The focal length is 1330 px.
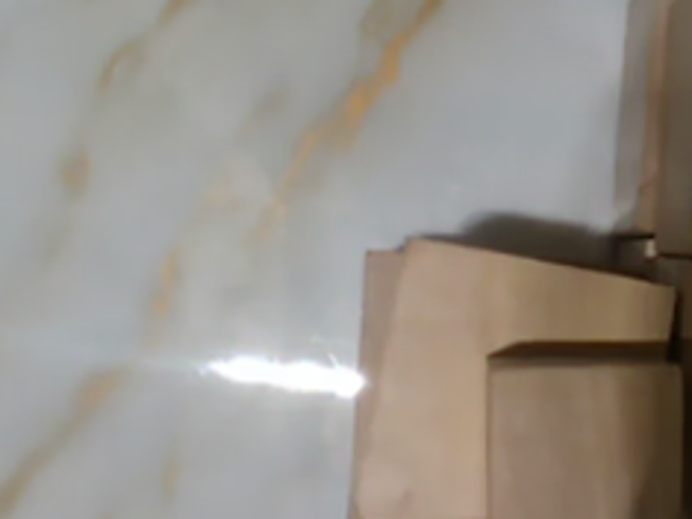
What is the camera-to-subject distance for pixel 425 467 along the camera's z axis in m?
0.225

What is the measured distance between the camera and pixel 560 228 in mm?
331

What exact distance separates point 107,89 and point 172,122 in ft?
0.056

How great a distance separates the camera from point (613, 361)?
0.206m

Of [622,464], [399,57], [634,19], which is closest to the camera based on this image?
[622,464]

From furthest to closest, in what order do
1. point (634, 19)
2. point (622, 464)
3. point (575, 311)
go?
1. point (634, 19)
2. point (575, 311)
3. point (622, 464)

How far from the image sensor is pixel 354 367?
336 mm

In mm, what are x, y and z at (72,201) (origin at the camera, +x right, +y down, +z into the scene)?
(-66, -14, 343)

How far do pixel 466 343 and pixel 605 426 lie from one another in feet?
0.104

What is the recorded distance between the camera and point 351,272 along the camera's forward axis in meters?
0.337

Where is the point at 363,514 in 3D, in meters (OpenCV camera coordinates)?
(0.003, 0.043, 0.227)

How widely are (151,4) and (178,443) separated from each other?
0.108m

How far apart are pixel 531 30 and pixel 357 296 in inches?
3.10

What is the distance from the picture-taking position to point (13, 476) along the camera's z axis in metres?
0.344

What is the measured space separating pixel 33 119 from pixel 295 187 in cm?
6.5

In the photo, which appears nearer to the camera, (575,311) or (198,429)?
(575,311)

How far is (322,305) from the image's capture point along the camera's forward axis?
337 millimetres

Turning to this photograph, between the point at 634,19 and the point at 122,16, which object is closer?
the point at 634,19

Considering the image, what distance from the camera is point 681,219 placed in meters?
0.236

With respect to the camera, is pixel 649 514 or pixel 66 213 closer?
pixel 649 514

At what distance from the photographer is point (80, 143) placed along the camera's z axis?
0.342 metres

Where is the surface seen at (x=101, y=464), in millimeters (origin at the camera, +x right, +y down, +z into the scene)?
(-60, 51, 342)
